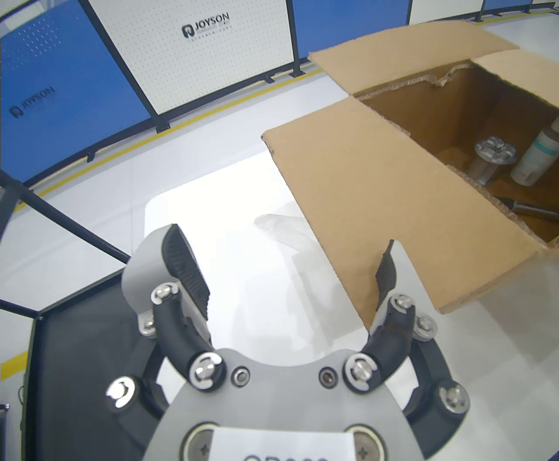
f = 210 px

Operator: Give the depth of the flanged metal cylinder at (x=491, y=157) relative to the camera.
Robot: 28 cm
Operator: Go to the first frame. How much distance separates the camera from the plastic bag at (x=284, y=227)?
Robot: 35 cm
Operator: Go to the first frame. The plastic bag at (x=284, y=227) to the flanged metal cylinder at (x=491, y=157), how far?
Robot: 32 cm
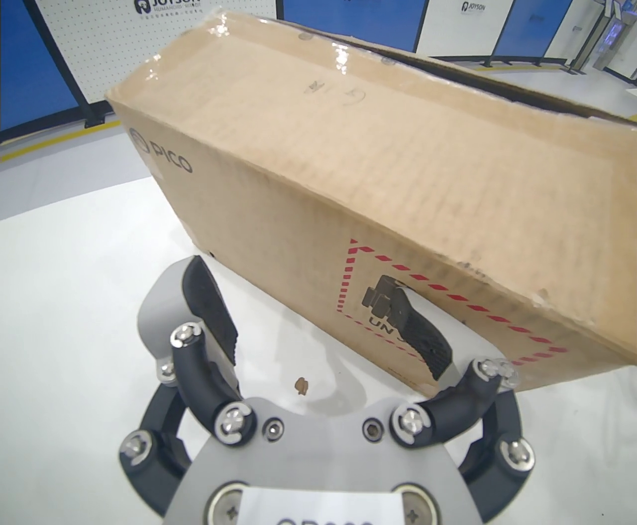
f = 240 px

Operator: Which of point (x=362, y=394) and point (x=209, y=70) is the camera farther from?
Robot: Point (x=362, y=394)
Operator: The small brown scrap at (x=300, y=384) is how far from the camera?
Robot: 20 cm
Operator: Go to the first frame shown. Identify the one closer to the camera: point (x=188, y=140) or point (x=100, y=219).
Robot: Point (x=100, y=219)
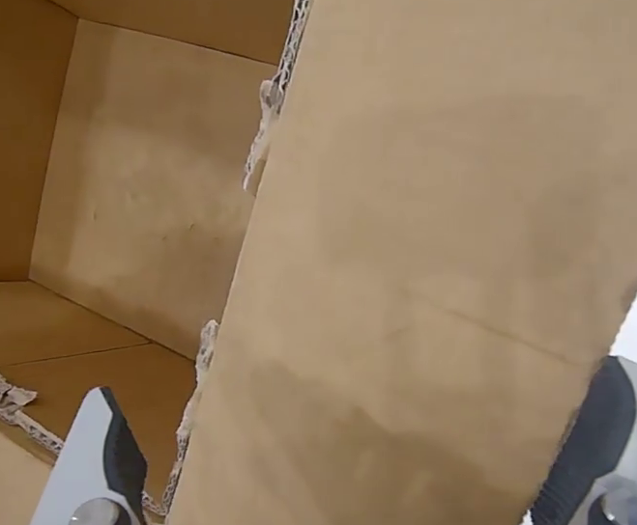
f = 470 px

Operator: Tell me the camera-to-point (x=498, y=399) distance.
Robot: 11 cm
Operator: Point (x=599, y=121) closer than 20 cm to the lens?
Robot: Yes
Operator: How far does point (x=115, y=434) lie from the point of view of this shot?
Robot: 10 cm
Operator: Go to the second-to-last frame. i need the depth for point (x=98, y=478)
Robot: 16 cm
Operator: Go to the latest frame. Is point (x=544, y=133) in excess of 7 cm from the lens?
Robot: Yes
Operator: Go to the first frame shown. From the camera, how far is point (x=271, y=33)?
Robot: 185 cm
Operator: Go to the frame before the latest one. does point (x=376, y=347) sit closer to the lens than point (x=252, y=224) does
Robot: No
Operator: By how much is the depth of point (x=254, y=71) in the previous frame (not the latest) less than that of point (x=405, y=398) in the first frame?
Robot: 5 cm
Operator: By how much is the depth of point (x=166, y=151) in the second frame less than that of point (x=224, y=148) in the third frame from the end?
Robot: 148 cm
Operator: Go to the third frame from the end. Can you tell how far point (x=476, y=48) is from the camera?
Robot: 26 cm
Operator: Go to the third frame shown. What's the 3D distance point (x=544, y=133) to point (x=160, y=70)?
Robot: 34 cm
